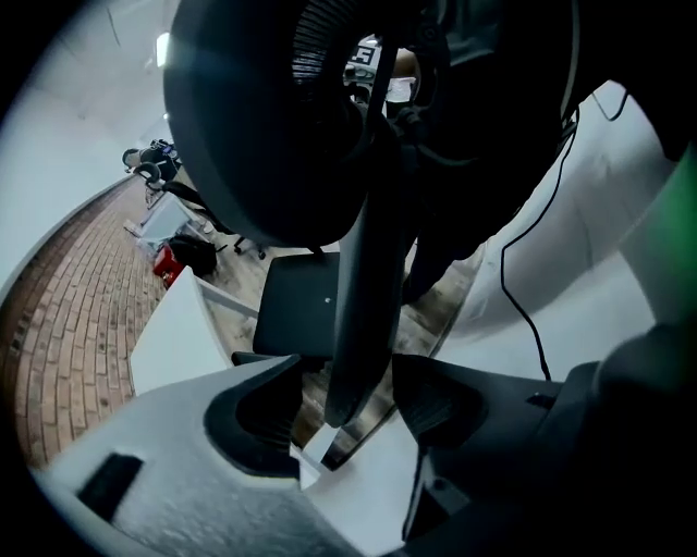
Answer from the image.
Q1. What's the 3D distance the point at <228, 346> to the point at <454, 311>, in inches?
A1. 68.2 inches.

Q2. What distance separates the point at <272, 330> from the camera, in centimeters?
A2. 74.2 centimeters.

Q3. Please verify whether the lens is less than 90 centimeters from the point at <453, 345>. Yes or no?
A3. Yes.

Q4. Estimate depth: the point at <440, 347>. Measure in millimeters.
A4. 802 millimeters.

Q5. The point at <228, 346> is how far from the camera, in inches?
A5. 43.9 inches.

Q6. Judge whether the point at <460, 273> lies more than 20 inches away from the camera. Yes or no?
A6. Yes.

